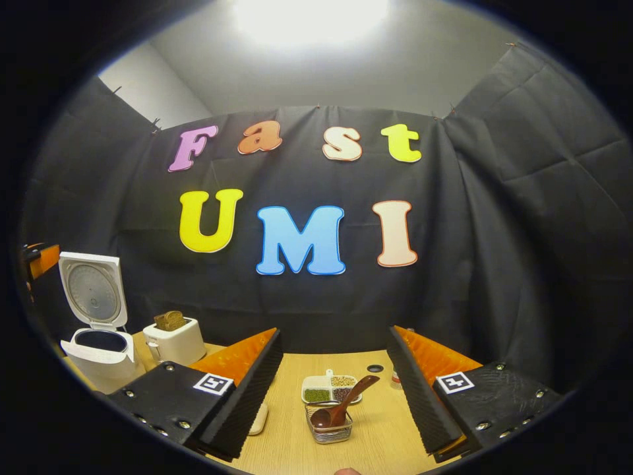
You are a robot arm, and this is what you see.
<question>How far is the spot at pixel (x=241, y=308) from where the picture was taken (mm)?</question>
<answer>792 mm, roughly.</answer>
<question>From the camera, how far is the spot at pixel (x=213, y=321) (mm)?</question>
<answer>Estimated at 778 mm.</answer>
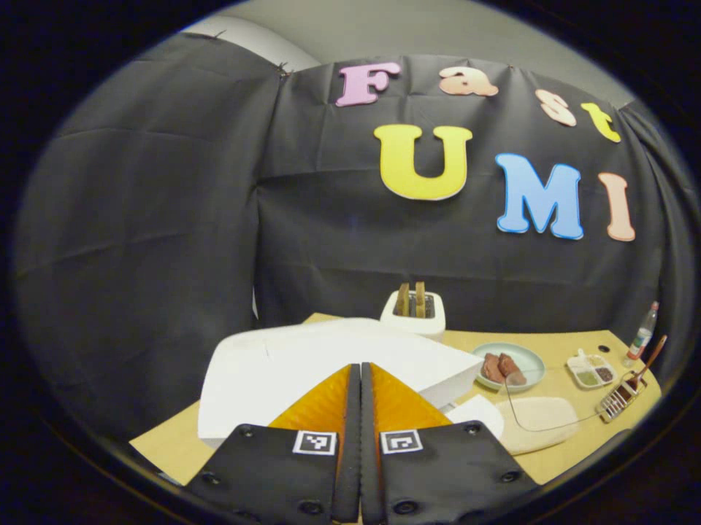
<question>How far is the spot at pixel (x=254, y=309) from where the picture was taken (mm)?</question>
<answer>1086 mm, roughly.</answer>
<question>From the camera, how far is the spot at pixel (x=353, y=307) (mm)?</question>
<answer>Estimated at 899 mm.</answer>
